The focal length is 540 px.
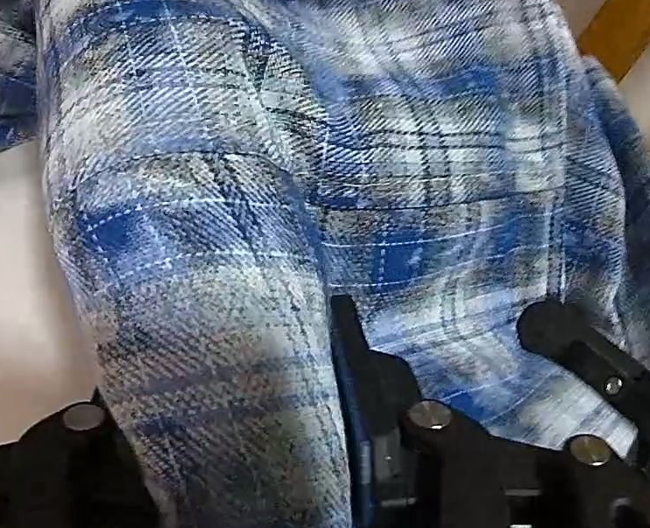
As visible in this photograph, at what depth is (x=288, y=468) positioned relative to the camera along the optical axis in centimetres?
7.5

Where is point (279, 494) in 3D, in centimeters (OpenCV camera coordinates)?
(-0.6, 3.5, 7.5)

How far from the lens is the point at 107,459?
76 millimetres

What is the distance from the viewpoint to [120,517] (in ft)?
0.233

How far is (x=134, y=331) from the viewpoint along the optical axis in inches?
2.84

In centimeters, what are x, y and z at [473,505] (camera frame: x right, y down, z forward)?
(2.0, 3.1, 6.3)

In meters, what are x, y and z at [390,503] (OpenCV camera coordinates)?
(0.010, 0.035, 0.073)

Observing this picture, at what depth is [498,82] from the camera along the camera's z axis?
5.13 inches

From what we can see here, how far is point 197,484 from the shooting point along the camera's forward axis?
7.4cm

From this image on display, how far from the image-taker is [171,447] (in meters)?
0.073

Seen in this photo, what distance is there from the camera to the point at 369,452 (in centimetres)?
7.8

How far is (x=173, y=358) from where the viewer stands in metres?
0.073
